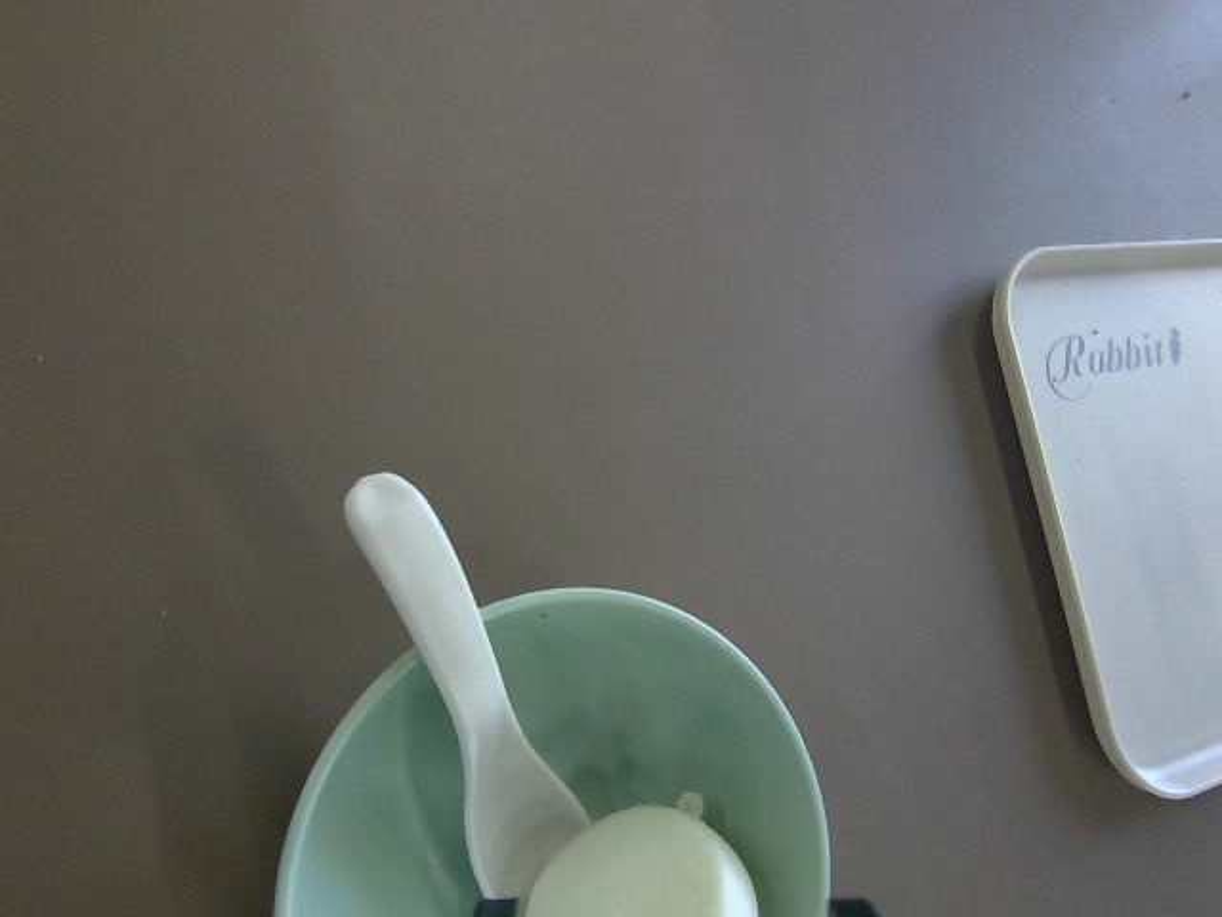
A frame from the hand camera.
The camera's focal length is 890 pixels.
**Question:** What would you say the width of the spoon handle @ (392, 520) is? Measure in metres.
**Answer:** 0.017 m

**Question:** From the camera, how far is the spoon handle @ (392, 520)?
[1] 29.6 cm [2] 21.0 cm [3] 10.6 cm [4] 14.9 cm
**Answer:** 2

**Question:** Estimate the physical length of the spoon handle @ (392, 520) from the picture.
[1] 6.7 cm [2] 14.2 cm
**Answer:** 1

